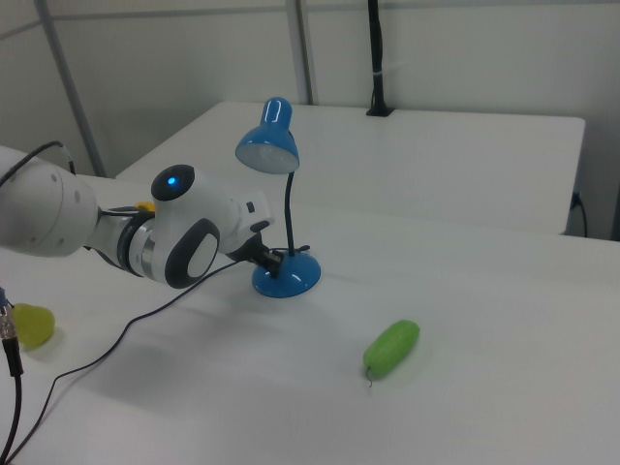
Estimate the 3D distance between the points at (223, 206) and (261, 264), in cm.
20.6
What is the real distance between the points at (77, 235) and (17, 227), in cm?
7.2
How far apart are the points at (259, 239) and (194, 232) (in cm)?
18.3
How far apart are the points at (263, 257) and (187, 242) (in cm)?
21.5
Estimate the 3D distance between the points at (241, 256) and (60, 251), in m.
0.375
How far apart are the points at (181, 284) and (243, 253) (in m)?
0.161
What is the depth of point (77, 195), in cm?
66.8
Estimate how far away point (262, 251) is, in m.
1.037
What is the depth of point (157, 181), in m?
0.863
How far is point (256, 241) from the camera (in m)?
1.016
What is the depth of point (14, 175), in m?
0.603
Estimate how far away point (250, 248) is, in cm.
100.7
